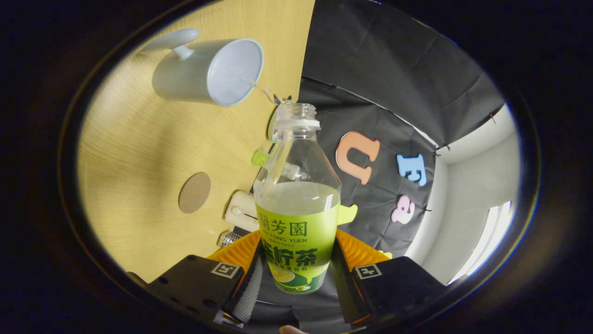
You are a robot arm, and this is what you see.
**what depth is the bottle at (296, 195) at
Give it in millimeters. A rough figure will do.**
87 mm.

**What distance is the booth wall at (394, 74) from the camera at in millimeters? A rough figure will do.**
603 mm.

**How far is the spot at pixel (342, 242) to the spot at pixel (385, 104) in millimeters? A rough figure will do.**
1136 mm.

